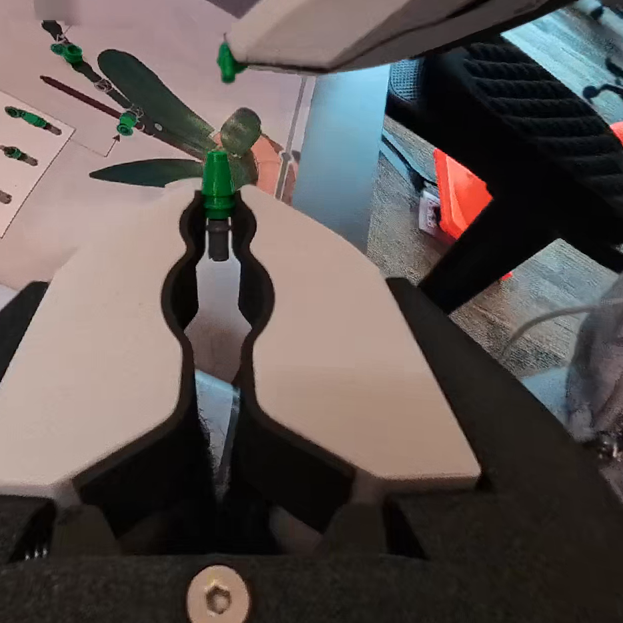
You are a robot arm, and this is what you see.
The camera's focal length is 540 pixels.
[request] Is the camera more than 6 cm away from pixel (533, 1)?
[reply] yes
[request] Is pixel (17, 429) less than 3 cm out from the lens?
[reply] no
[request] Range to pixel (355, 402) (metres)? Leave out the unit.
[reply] 0.078
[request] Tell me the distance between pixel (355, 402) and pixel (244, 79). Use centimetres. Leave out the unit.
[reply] 20.9
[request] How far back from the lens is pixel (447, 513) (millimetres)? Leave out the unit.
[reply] 68
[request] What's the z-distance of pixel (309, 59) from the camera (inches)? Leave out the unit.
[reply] 4.1
